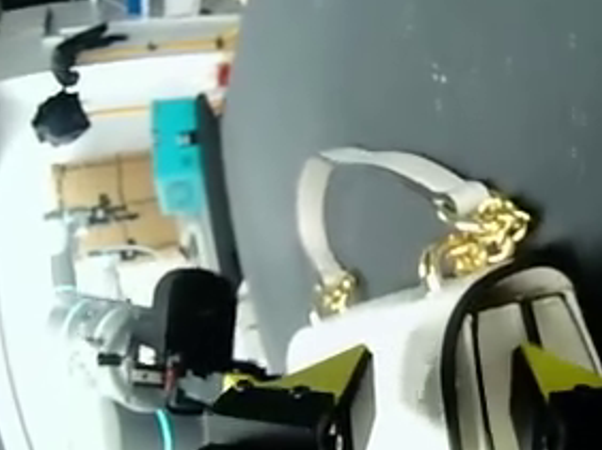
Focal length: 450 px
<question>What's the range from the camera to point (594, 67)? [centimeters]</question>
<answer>9.3cm</answer>
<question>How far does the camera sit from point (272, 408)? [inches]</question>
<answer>3.2in</answer>
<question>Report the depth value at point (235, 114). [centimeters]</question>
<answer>66.0cm</answer>
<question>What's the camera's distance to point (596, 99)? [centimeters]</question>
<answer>9.4cm</answer>
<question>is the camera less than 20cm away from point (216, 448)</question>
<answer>yes</answer>
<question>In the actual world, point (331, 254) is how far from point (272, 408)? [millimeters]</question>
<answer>234mm</answer>
